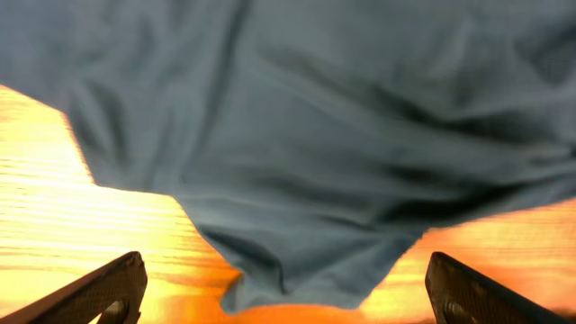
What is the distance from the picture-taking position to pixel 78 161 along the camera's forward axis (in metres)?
0.21

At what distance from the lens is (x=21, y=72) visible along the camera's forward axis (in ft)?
0.59

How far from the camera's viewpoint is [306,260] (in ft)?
0.97

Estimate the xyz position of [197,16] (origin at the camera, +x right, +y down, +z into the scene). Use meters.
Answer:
(-0.056, -0.091, 0.180)

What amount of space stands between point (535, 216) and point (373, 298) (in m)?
0.21

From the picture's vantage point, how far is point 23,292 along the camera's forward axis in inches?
10.25

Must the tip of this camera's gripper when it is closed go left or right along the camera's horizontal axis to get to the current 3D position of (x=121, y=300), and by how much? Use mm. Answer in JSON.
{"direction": "left", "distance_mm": 46}

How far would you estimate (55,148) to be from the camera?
0.670 feet

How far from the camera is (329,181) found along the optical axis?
25.5cm

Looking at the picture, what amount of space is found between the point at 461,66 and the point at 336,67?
10.1 cm

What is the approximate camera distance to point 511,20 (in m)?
0.21

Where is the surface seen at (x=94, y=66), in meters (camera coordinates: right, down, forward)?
(-0.123, -0.061, 0.183)

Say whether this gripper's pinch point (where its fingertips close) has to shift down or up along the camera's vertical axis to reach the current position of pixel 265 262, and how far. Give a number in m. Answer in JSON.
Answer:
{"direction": "down", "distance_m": 0.063}

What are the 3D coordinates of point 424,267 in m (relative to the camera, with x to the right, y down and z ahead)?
(0.158, 0.122, 0.338)

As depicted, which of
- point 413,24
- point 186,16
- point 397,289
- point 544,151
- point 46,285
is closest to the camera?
point 186,16

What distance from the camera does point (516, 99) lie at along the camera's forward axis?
0.811ft

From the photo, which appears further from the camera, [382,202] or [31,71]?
[382,202]

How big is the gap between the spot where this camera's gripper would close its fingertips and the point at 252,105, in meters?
0.14

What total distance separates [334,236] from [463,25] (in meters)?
0.20

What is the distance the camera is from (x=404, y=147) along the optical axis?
0.25m

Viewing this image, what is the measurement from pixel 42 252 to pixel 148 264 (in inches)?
3.30

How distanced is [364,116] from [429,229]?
15.1 cm

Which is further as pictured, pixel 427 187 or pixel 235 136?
pixel 427 187

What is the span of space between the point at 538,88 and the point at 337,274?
25.1 cm

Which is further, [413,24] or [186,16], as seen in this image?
[413,24]

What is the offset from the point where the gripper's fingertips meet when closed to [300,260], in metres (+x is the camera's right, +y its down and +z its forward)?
(0.013, 0.065, 0.199)

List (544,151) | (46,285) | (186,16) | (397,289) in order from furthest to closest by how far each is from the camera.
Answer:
(397,289)
(544,151)
(46,285)
(186,16)
